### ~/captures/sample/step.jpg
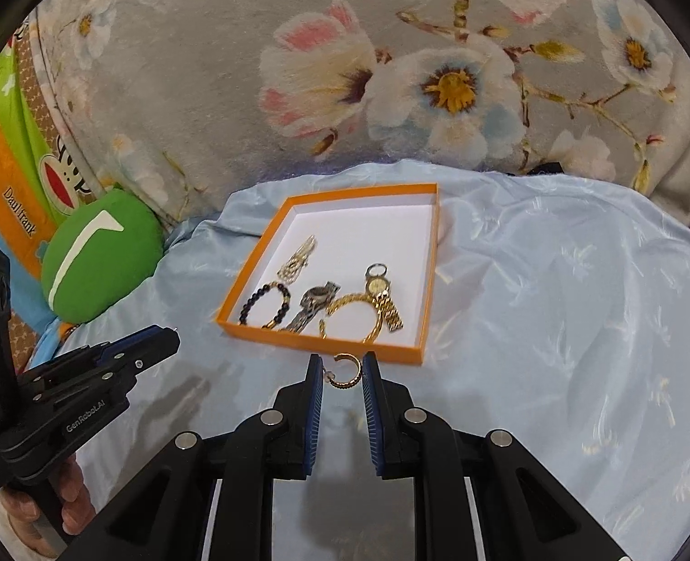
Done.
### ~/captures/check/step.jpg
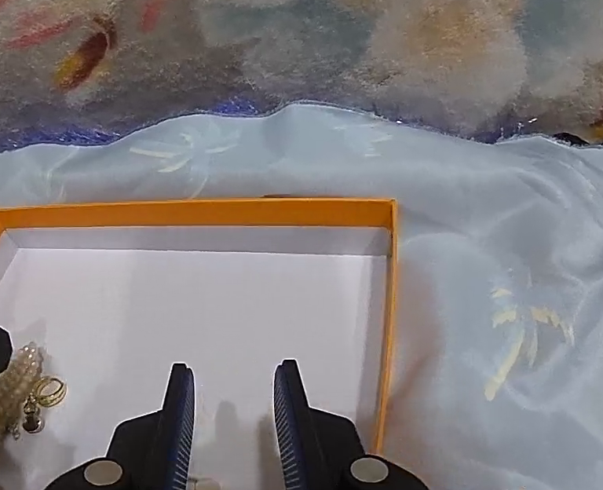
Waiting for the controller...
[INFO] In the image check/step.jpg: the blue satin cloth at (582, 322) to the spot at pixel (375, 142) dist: 11 centimeters
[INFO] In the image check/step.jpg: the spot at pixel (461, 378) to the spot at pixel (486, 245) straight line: 6 centimeters
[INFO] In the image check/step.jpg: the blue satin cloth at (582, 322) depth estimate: 16 centimeters
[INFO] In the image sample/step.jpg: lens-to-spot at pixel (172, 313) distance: 33 centimeters
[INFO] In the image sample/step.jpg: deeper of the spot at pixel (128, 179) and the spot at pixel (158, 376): the spot at pixel (128, 179)
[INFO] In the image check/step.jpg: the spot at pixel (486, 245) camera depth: 19 centimeters
